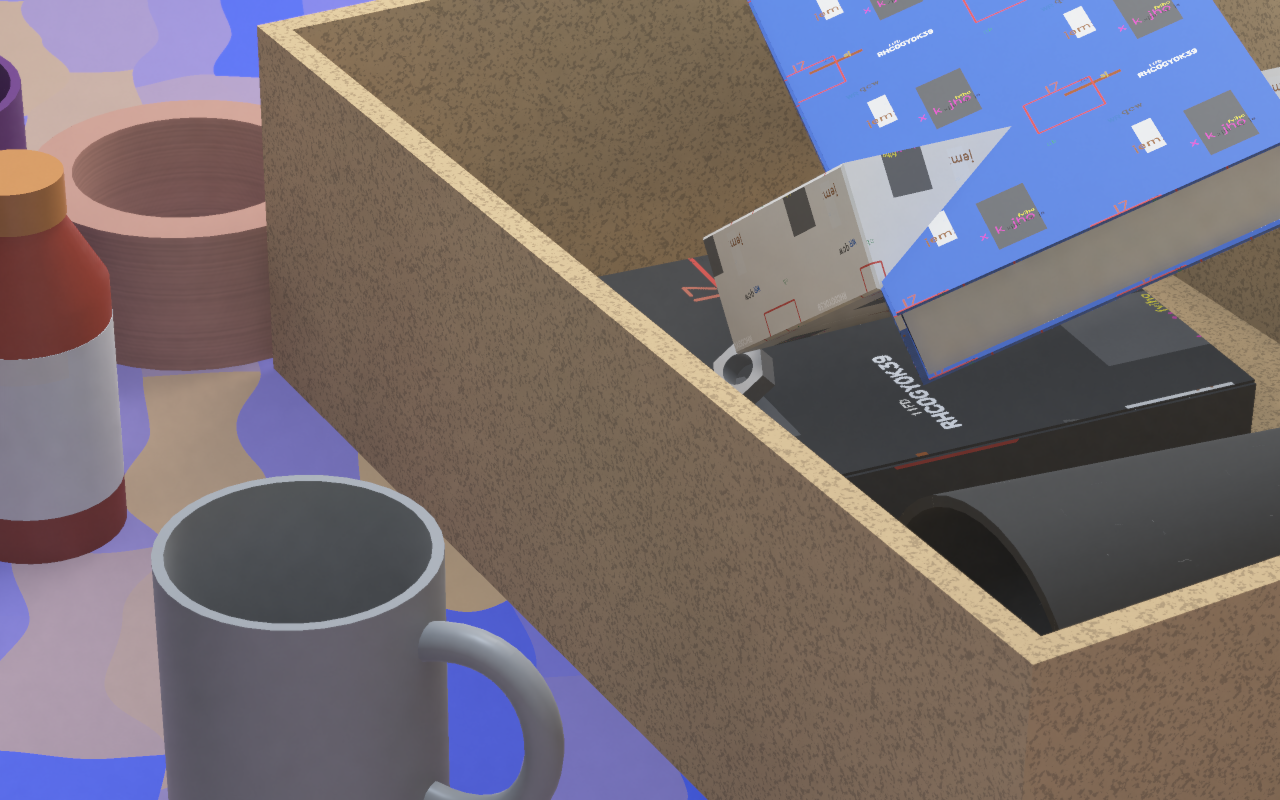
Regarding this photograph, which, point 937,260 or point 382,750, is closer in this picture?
point 382,750

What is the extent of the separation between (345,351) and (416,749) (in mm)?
223

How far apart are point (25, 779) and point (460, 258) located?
186 millimetres

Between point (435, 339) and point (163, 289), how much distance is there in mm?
139

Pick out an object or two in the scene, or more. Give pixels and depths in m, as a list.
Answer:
- mug [324, 677]: 0.816 m

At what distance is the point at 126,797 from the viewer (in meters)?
0.893

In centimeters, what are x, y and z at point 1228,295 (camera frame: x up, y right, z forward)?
(3.5, 19.6, 112.9)

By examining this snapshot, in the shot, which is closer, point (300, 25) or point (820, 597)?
point (820, 597)

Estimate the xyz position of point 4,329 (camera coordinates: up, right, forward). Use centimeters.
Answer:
(2.0, -17.9, 95.3)

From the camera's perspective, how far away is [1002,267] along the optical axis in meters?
0.925

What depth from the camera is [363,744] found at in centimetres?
83.0

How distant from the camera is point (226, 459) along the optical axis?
1.046 m

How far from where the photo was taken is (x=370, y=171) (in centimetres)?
98.8

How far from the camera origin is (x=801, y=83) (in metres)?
1.021

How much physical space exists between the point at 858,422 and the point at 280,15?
0.420 metres

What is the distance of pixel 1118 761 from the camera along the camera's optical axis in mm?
768

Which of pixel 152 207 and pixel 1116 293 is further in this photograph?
pixel 152 207

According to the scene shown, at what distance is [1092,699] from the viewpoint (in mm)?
754
